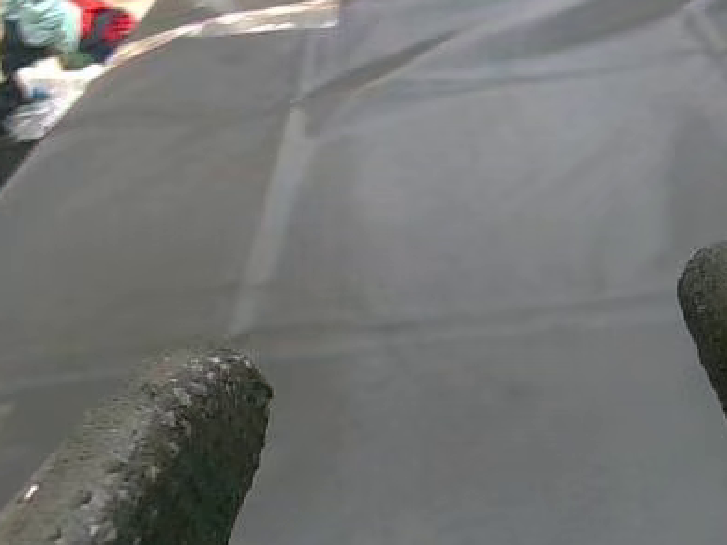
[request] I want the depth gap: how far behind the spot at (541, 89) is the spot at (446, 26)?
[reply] 79 mm
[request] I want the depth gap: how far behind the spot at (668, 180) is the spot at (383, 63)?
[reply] 132 mm
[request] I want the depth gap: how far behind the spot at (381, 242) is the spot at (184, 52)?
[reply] 197 mm
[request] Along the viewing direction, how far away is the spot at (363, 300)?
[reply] 265 mm
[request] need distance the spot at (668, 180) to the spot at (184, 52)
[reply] 319 mm
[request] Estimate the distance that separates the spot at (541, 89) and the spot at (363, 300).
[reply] 171 mm
